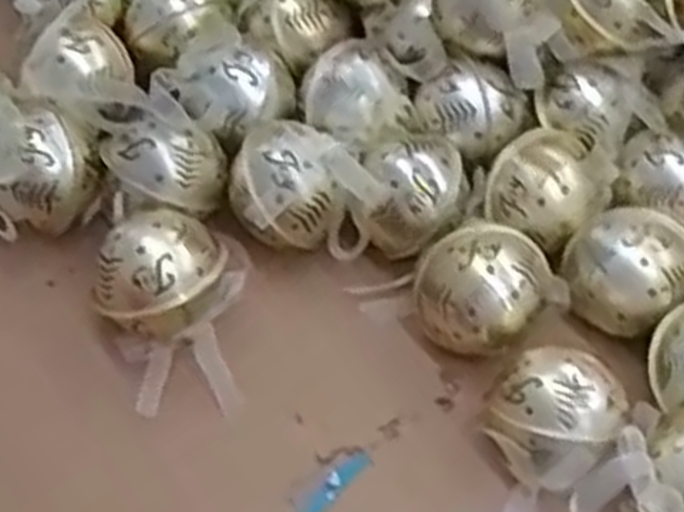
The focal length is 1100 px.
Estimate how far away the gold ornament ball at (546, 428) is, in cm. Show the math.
Opposite edges: (606, 365), (511, 474)
Physical size ≈ 6.0 cm
Size in pixels = √((606 − 511)² + (474 − 365)²) = 145 px
Depth = focal length × physical size / size in pixels = 1100 × 6.0 / 145 = 45.5 cm
